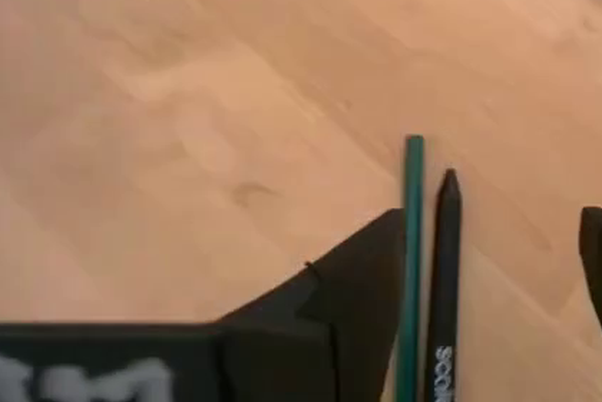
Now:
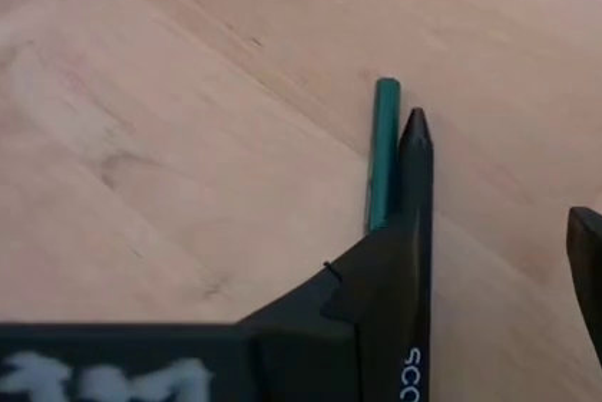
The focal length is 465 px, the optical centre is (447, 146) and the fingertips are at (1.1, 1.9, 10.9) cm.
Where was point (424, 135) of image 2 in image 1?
[456, 189]
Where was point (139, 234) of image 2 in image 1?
[261, 244]
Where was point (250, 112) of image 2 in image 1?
[343, 160]
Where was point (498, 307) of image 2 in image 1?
[518, 329]
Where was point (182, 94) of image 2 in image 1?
[295, 141]
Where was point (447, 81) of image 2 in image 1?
[489, 148]
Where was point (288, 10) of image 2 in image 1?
[373, 81]
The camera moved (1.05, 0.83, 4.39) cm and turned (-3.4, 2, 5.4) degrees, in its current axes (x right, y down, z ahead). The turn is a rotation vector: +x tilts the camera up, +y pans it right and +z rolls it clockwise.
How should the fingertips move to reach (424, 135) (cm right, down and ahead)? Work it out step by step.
Match in image 1: (456, 189)
Lens distortion: small
With the camera's turn undone = (456, 189) rotated by (3.4, -2, -5.4) degrees = (442, 161)
Disparity in y = 161 - 135 = 26 px
Pixels from centre = 161 - 146 = 15 px
Depth = (focal length * move down - pixels from centre * move ahead) / disparity = (465 * 0.83 - 15 * 4.39) / 26 = (385.95 - 65.85) / 26 = 320.1 / 26 = 12.3 cm
Right of the camera = (x - centre x) * depth / focal length = (424 - 447) * 12.3 / 465 = -0.6 cm
Down from the camera = (y - centre y) * depth / focal length = (135 - 146) * 12.3 / 465 = -0.3 cm
From the fingertips = (right, down, depth) - fingertips = (-0.6, -0.3, 12.3) - (1.1, 1.9, 10.9) = (-1.7, -2.2, 1.4) cm
Is that point where the fingertips would close? no
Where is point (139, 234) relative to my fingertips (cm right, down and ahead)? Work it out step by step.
Match in image 1: (261, 244)
Lens distortion: small
With the camera's turn undone = (261, 244) rotated by (3.4, -2, -5.4) degrees = (253, 235)
Disparity in x = 253 - 139 = 114 px
Pixels from centre = 253 - 447 = -194 px
Depth = (focal length * move right - pixels from centre * move ahead) / disparity = (465 * 1.05 - (-194) * 4.39) / 114 = (488.25 - (-851.66)) / 114 = 1339.91 / 114 = 11.8 cm
Right of the camera = (x - centre x) * depth / focal length = (139 - 447) * 11.8 / 465 = -7.8 cm
Down from the camera = (y - centre y) * depth / focal length = (234 - 146) * 11.8 / 465 = 2.2 cm
From the fingertips = (right, down, depth) - fingertips = (-7.8, 2.2, 11.8) - (1.1, 1.9, 10.9) = (-8.9, 0.3, 0.9) cm
Is that point where the fingertips would close? no
